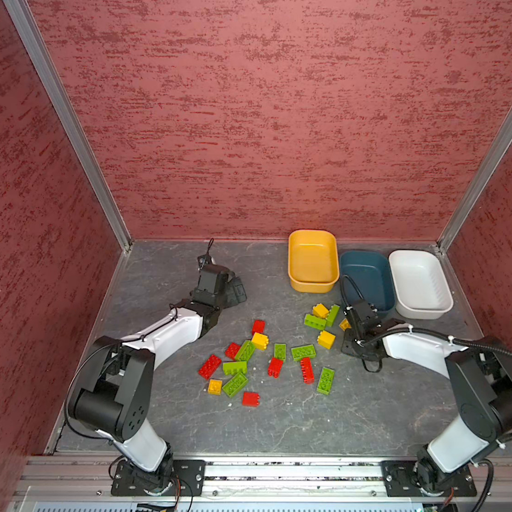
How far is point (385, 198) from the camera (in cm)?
112.2
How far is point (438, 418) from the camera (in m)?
0.846
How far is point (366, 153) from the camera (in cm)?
98.9
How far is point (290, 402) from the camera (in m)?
0.871
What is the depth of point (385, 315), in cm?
102.5
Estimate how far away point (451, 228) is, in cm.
119.7
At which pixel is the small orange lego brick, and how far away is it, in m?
(215, 387), 0.884 m
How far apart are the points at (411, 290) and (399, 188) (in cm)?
33.6
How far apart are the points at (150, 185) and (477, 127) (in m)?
0.995
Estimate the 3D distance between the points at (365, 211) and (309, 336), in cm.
49.0
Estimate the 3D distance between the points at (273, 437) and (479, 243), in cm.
88.1
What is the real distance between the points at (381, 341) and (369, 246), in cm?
62.6
